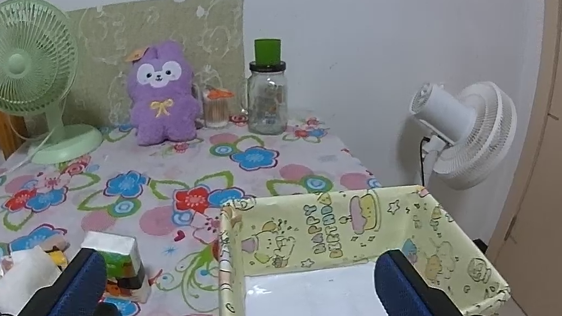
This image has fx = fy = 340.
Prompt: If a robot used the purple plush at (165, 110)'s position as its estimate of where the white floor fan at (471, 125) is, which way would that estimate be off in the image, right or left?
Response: left

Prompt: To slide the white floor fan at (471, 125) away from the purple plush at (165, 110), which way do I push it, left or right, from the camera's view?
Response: right

